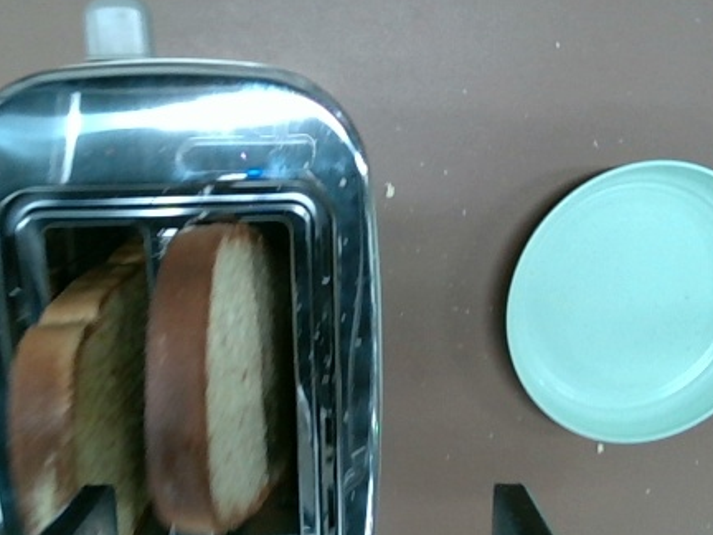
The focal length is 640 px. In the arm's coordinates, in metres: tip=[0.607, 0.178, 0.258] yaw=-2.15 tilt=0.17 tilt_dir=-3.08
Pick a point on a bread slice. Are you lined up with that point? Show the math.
Bread slice: pixel (218, 431)
Where the gripper would land: (297, 371)
Error right in the image ≈ -0.025 m
Error up in the image ≈ 0.002 m
Image right, in the arm's axes = (cos(yaw), sin(yaw)) = (cos(-2.15), sin(-2.15)) = (-0.547, -0.837)
Image up, in the arm's axes = (-sin(yaw), cos(yaw)) = (0.837, -0.547)
Move = error right * image right + error up * image up = -0.025 * (-0.547, -0.837) + 0.002 * (0.837, -0.547) = (0.015, 0.020) m
Goal = tip + move = (0.607, 0.178) + (0.015, 0.020) = (0.622, 0.198) m
Distance to move = sqrt(0.015^2 + 0.020^2) = 0.025 m
Lined up (within 0.02 m)? 0.025 >= 0.02, so no
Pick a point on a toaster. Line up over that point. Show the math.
Toaster: pixel (108, 151)
Where the gripper would land: (297, 371)
Error right in the image ≈ -0.062 m
Error up in the image ≈ 0.085 m
Image right, in the arm's axes = (cos(yaw), sin(yaw)) = (cos(-2.15), sin(-2.15)) = (-0.547, -0.837)
Image up, in the arm's axes = (-sin(yaw), cos(yaw)) = (0.837, -0.547)
Move = error right * image right + error up * image up = -0.062 * (-0.547, -0.837) + 0.085 * (0.837, -0.547) = (0.105, 0.005) m
Goal = tip + move = (0.607, 0.178) + (0.105, 0.005) = (0.712, 0.183) m
Distance to move = sqrt(0.105^2 + 0.005^2) = 0.105 m
Lined up before the move (within 0.02 m)? 0.105 >= 0.02, so no
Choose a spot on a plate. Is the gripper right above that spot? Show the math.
Plate: pixel (644, 303)
Where the gripper would land: (297, 371)
Error right in the image ≈ 0.248 m
Error up in the image ≈ -0.038 m (as if seen from straight overhead; perspective puts the point's pixel above the landing spot)
Image right, in the arm's axes = (cos(yaw), sin(yaw)) = (cos(-2.15), sin(-2.15)) = (-0.547, -0.837)
Image up, in the arm's axes = (-sin(yaw), cos(yaw)) = (0.837, -0.547)
Move = error right * image right + error up * image up = 0.248 * (-0.547, -0.837) + (-0.038) * (0.837, -0.547) = (-0.167, -0.187) m
Goal = tip + move = (0.607, 0.178) + (-0.167, -0.187) = (0.440, -0.009) m
Distance to move = sqrt((-0.167)^2 + (-0.187)^2) = 0.251 m
Lined up (within 0.02 m)? 0.251 >= 0.02, so no
